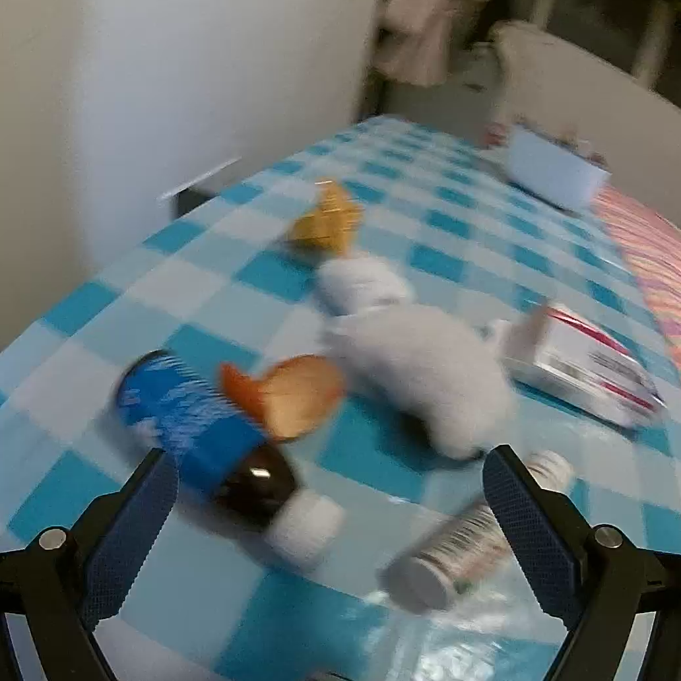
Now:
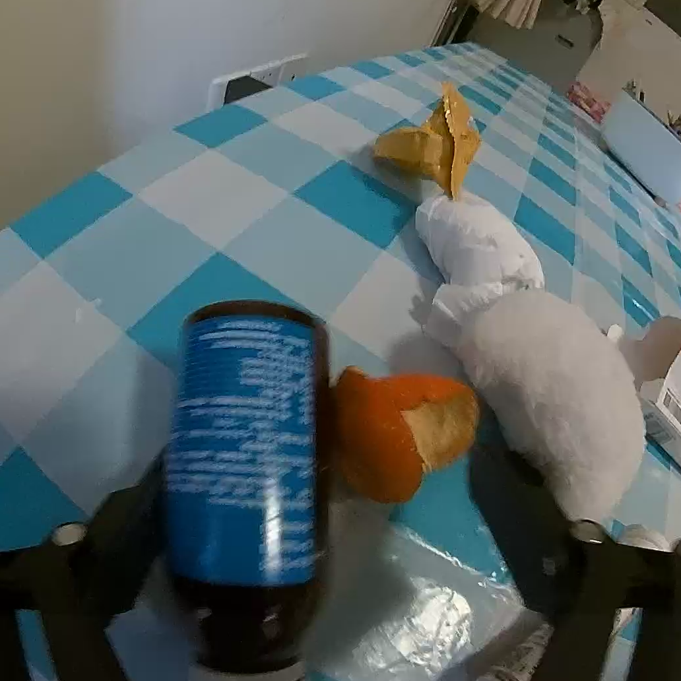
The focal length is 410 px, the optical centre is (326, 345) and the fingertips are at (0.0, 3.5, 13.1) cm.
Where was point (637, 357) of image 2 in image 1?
[515, 336]
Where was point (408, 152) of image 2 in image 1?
[307, 232]
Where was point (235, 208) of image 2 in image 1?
[193, 293]
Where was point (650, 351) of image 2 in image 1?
[529, 329]
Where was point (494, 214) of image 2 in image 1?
[373, 260]
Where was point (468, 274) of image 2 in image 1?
[353, 305]
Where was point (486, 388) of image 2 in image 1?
[370, 372]
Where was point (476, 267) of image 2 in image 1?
[357, 299]
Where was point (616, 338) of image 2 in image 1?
[506, 330]
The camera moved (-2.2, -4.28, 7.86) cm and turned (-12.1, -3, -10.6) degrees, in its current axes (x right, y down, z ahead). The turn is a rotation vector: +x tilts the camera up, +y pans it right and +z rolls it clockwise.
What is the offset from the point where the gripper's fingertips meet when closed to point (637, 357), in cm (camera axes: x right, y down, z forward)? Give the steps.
Match in image 1: (515, 336)
Lens distortion: too large to triangulate
Depth ≈ 19.3 cm
Right of the camera ≈ 18.6 cm
Down from the camera ≈ 0.7 cm
From the fingertips = (right, down, depth) - fingertips = (18.6, 0.7, 19.3) - (0.0, 3.5, 13.1) = (18.6, -2.8, 6.2) cm
Would the fingertips close on that exact spot? no
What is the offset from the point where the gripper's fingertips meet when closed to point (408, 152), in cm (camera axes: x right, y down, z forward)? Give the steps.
Match in image 1: (307, 232)
Lens distortion: too large to triangulate
Depth ≈ 20.3 cm
Right of the camera ≈ 4.5 cm
Down from the camera ≈ -10.6 cm
From the fingertips = (right, down, depth) - fingertips = (4.5, -10.6, 20.3) - (0.0, 3.5, 13.1) = (4.5, -14.1, 7.2) cm
Would the fingertips close on that exact spot? no
